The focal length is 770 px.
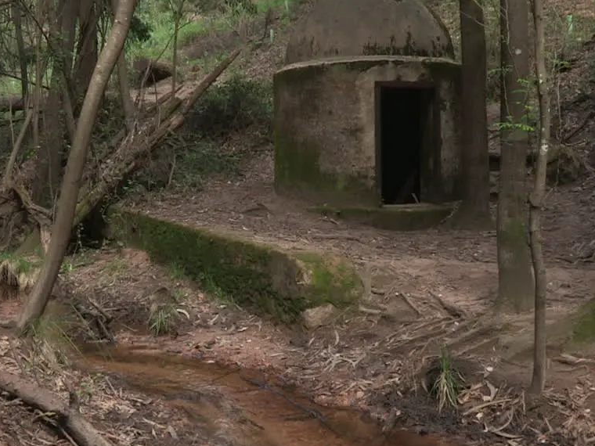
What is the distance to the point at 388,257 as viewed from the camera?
9.73 metres

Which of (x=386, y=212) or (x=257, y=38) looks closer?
(x=386, y=212)

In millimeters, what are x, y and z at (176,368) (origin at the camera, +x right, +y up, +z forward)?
(-1285, -1552, 8144)

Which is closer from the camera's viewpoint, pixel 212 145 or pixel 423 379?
pixel 423 379

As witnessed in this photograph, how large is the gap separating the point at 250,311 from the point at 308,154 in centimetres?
328

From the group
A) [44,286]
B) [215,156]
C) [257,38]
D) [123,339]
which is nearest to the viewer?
[44,286]

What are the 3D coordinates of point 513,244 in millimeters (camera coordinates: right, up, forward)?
(2026, -201, 7542)

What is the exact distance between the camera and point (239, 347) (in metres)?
9.00

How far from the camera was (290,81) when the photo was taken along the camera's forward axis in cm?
1230

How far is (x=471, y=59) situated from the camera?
37.0 ft

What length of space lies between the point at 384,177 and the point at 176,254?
15.9 ft

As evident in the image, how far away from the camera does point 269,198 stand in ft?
41.7

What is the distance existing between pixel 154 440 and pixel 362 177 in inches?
275

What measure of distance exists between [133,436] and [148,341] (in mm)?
4112

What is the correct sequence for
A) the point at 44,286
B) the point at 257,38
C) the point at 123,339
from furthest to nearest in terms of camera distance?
1. the point at 257,38
2. the point at 123,339
3. the point at 44,286

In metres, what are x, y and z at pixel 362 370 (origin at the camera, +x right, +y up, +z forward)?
(0.63, -1.45, 7.73)

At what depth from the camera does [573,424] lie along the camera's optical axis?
19.6ft

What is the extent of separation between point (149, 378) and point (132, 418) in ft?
6.35

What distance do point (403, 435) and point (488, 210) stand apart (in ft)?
19.2

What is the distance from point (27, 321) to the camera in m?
5.92

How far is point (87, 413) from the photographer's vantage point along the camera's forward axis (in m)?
5.39

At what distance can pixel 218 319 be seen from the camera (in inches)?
386
